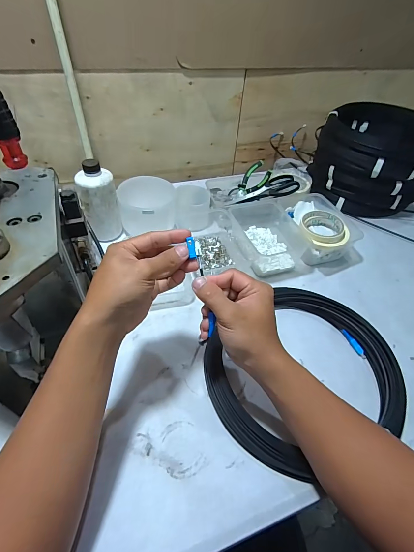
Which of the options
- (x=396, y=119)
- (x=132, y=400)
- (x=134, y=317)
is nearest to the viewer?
(x=134, y=317)

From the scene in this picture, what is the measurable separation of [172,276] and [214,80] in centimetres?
69.1

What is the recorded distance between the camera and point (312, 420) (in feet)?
0.97

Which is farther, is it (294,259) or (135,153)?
(135,153)

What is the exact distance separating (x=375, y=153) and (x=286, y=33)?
419 mm

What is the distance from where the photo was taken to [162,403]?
0.40 meters

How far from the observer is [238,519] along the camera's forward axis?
0.31 m

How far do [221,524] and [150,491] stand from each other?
3.36 inches

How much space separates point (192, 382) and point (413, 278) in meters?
0.51

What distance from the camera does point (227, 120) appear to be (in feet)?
2.87

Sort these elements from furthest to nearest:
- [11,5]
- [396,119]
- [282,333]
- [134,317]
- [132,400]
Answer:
[396,119]
[11,5]
[282,333]
[132,400]
[134,317]

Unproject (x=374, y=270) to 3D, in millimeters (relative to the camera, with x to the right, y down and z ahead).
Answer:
(356, -11, 609)

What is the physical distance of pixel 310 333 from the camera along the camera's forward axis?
19.50 inches

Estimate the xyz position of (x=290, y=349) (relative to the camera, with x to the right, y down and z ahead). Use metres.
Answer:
(0.140, 0.122, 0.480)

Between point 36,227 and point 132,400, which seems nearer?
point 36,227

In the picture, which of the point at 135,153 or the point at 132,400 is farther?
the point at 135,153

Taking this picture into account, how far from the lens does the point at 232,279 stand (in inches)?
13.12

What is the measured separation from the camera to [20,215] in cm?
32.2

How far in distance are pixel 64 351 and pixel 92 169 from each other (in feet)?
1.26

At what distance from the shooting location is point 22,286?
26.3 centimetres

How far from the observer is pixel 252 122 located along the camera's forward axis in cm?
90.2

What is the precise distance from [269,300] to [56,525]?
0.29m

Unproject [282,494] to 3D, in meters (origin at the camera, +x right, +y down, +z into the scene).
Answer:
(0.087, 0.253, 0.331)
